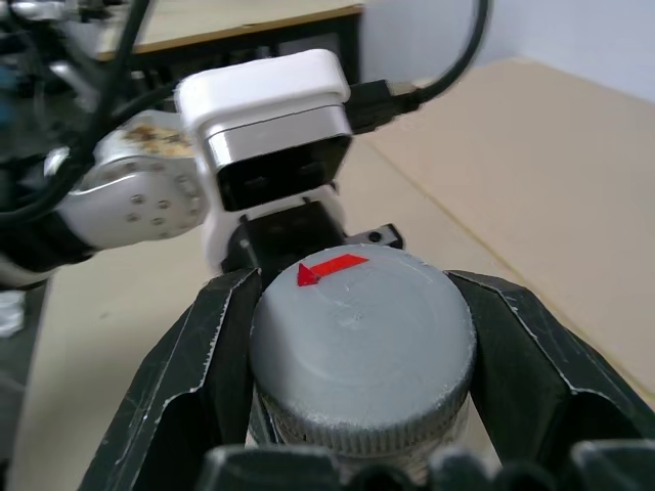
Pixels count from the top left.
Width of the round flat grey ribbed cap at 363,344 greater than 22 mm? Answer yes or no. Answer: Yes
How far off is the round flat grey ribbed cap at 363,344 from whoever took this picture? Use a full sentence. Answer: In this image, the depth of the round flat grey ribbed cap at 363,344 is roughly 8.0 cm.
